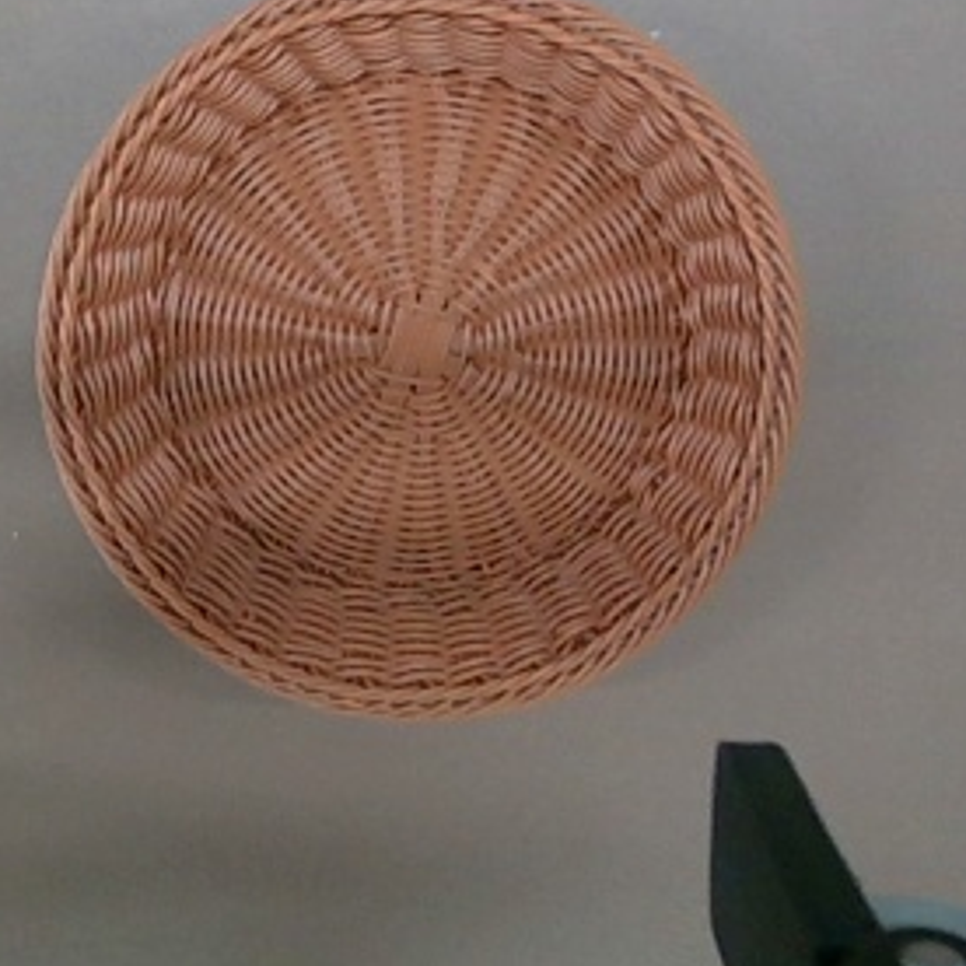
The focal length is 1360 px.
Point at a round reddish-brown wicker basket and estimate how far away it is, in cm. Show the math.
Location: (421, 351)
Endpoints: (155, 610), (687, 78)
Span in pixels = √((687 - 155)² + (610 - 78)²) = 752 px
Actual span ≈ 29.1 cm
Depth = focal length · actual span / span in pixels = 1360 · 29.1 / 752 = 52.6 cm
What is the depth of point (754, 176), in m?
0.51
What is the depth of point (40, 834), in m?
0.61
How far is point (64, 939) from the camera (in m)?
0.62
